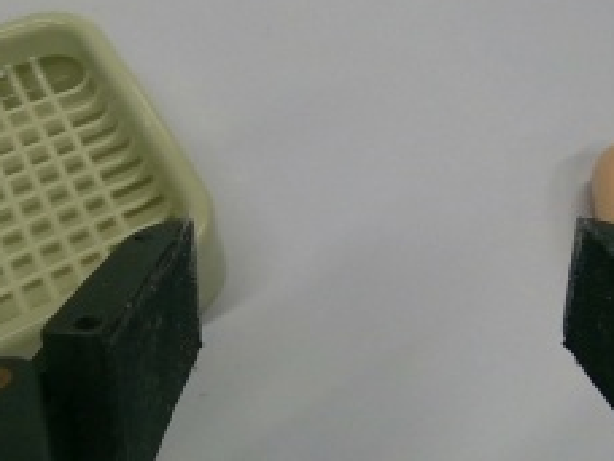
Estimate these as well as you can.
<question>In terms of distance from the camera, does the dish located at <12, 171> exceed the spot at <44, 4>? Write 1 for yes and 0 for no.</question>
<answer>0</answer>
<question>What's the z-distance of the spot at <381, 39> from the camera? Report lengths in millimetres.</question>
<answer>Looks like 267 mm.</answer>
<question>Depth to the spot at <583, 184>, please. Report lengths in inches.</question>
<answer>I'd say 8.9 in.</answer>
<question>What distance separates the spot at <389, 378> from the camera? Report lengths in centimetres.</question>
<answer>Close to 17.8 cm.</answer>
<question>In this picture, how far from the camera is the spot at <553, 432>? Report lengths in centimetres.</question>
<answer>Its depth is about 17.1 cm.</answer>
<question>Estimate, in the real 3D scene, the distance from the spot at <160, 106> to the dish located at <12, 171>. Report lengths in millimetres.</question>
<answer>The distance is about 63 mm.</answer>
